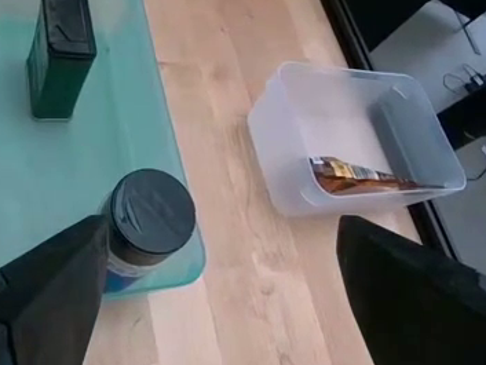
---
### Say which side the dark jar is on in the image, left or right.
left

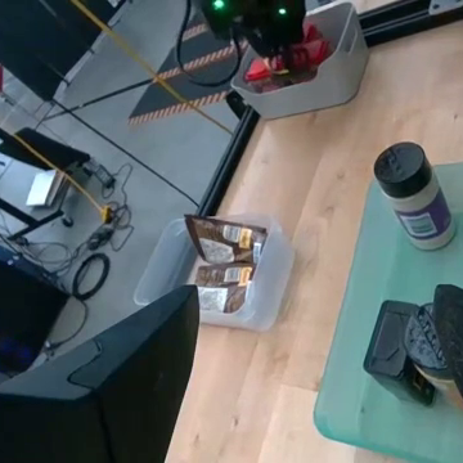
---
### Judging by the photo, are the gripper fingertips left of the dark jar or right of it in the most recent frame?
left

